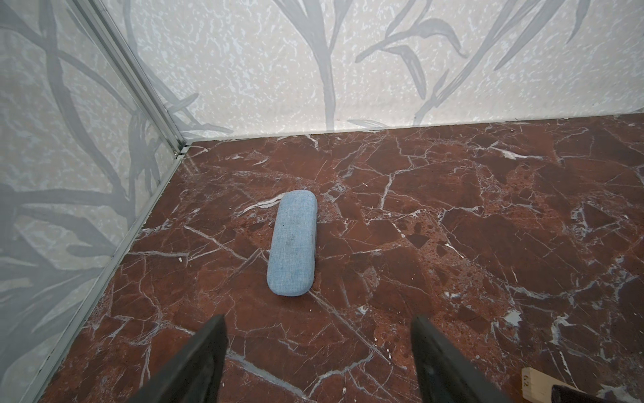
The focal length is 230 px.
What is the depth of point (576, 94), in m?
0.481
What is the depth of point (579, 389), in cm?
22.0
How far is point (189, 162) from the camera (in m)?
0.497
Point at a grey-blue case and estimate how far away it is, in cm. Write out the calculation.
Pixel: (292, 244)
Edge pixels: (289, 296), (296, 190)
Size in pixels = √((296 − 289)² + (296 − 190)²) = 106 px
Actual size ≈ 15.4 cm
Distance = focal length × actual size ÷ size in pixels = 230 × 15.4 ÷ 106 = 33.4 cm
